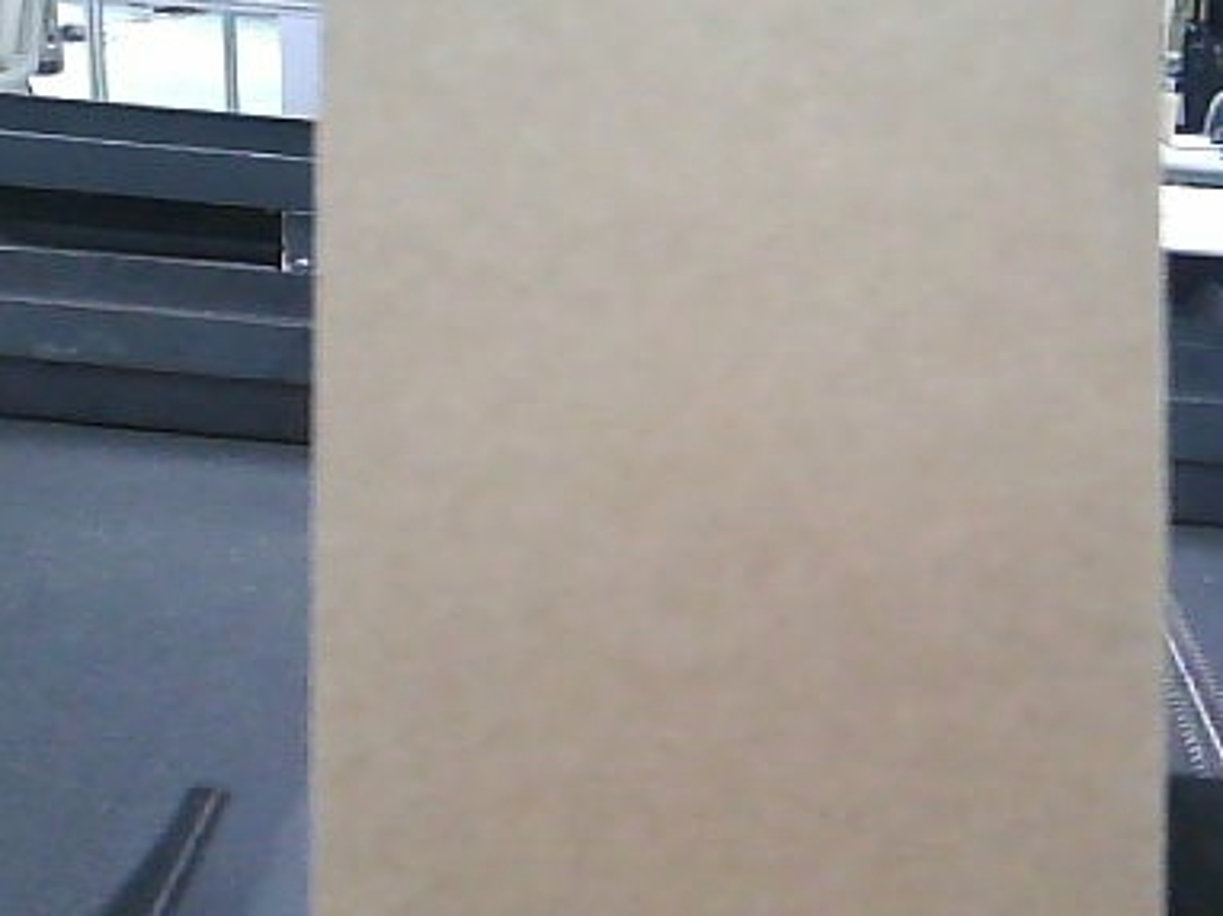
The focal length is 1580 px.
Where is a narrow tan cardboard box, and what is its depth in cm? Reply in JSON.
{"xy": [741, 427], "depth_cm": 9.0}
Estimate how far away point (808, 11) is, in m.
0.090
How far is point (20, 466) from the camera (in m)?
0.949
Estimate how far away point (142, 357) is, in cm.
101.8
